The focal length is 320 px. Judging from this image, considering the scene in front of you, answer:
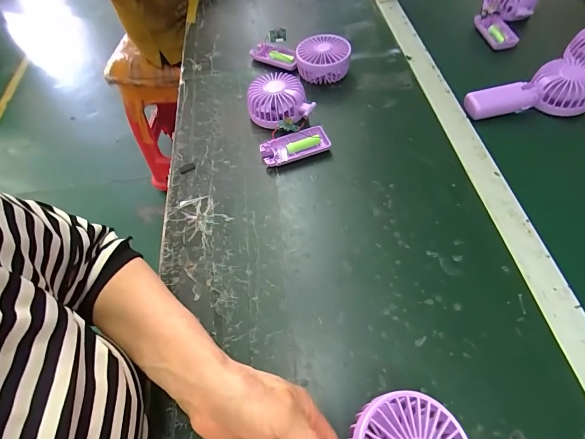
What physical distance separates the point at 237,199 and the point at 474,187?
30.3cm

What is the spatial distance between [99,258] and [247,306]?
0.496ft

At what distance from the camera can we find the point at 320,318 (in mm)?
333

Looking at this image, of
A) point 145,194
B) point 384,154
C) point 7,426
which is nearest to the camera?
point 7,426

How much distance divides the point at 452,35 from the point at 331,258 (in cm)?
90.7

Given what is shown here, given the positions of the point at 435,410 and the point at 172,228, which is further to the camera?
the point at 172,228

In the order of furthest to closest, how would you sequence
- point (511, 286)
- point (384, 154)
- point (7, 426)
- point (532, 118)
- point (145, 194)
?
point (145, 194) → point (532, 118) → point (384, 154) → point (511, 286) → point (7, 426)

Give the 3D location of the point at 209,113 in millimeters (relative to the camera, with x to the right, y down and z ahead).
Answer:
(-136, -174, 532)

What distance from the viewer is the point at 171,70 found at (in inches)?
38.57

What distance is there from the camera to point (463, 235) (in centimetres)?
37.1

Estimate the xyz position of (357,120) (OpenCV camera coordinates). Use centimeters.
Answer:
(9.8, -14.9, 48.9)

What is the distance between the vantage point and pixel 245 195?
0.43 m

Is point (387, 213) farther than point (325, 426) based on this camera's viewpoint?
Yes

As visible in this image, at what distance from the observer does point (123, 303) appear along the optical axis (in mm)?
288

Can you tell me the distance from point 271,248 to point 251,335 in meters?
0.10

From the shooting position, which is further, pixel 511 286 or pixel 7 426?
pixel 511 286

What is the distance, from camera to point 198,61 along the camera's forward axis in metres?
0.61

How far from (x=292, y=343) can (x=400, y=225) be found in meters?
0.19

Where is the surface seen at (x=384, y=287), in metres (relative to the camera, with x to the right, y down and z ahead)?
(0.099, 0.073, 0.347)

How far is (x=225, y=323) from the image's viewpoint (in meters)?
0.34

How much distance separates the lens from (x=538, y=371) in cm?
29.6

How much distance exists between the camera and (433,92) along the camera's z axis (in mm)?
520

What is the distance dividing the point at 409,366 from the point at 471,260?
0.447 feet
